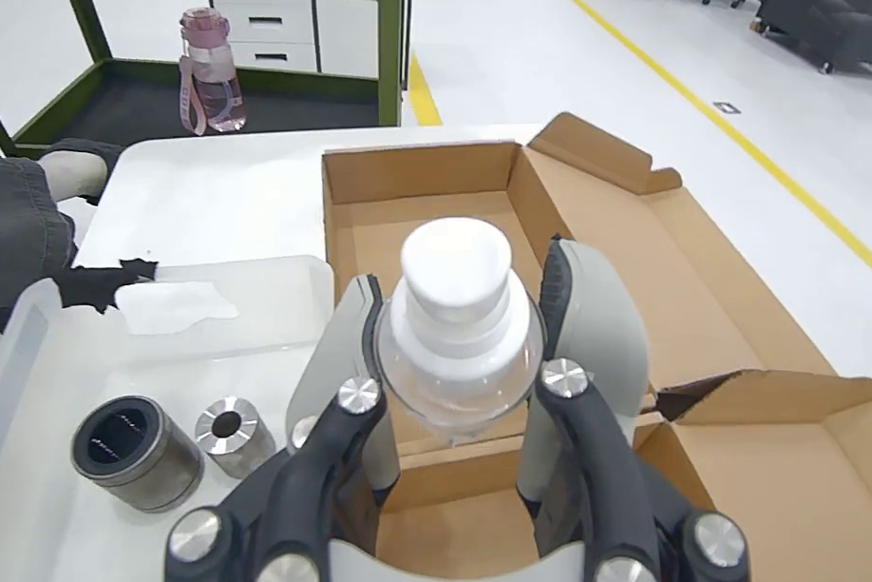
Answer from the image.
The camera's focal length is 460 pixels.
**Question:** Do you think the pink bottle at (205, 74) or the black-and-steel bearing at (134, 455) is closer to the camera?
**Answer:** Should be the black-and-steel bearing.

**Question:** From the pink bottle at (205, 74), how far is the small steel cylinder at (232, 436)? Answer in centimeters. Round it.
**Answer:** About 81 cm, straight-line.

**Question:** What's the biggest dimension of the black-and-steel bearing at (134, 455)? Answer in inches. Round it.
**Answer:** It's about 3 in long.

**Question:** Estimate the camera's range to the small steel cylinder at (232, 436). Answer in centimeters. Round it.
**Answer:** About 28 cm from the camera.

